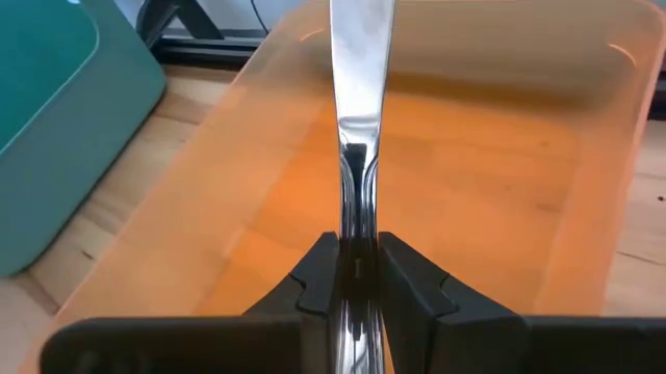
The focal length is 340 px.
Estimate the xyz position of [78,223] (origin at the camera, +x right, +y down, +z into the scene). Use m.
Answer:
(-0.218, 0.031, 0.290)

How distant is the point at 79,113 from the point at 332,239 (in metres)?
0.276

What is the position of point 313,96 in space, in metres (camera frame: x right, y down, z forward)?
(-0.012, -0.067, 0.246)

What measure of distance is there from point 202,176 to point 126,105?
0.170 metres

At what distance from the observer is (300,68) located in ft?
0.754

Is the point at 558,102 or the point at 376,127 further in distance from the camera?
the point at 558,102

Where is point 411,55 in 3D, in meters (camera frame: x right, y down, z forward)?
(0.050, -0.082, 0.209)

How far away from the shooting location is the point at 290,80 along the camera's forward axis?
22.7cm

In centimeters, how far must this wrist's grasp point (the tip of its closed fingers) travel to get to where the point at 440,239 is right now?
8.4

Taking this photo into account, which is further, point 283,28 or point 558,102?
point 283,28

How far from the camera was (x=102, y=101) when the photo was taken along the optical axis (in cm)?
28.3

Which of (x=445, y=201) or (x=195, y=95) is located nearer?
(x=445, y=201)

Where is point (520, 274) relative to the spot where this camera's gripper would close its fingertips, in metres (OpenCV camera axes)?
(0.078, 0.022, 0.047)

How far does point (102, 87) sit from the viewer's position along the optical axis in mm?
280

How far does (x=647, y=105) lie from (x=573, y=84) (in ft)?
0.187

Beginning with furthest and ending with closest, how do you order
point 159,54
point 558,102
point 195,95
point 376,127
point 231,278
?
point 159,54, point 195,95, point 231,278, point 558,102, point 376,127

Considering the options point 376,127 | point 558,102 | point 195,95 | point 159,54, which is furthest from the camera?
point 159,54

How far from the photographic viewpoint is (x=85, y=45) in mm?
382

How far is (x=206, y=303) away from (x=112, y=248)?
0.220ft

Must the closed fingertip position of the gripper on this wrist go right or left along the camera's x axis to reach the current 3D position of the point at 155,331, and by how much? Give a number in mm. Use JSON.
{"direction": "left", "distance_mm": 28}

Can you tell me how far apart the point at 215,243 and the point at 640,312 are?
213 mm

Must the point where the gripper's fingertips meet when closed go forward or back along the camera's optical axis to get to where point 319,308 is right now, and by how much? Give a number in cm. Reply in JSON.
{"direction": "back", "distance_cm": 4.9}

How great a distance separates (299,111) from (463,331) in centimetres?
20.7

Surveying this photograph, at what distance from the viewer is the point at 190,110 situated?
31.5 centimetres

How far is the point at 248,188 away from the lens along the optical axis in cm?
22.3

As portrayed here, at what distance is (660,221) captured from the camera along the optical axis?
148 millimetres

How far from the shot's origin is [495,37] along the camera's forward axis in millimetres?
173
